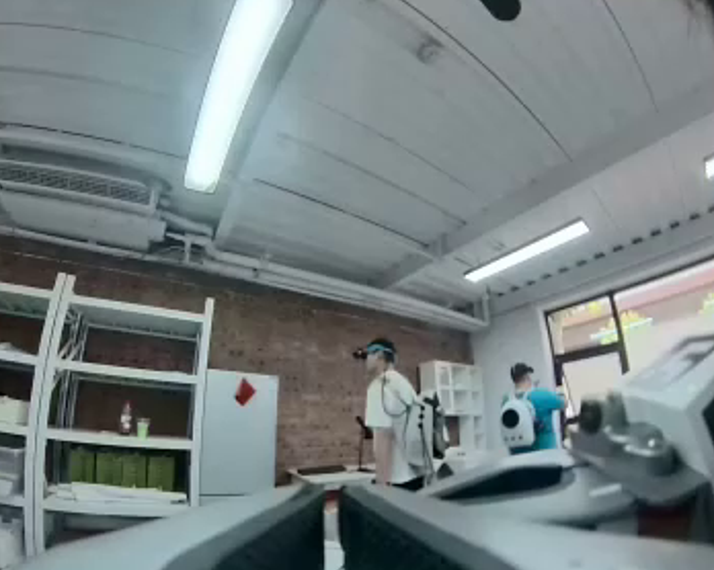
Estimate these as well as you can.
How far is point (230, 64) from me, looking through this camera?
1.15 m
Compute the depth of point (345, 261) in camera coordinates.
3.56 m
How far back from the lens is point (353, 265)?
3.65 m
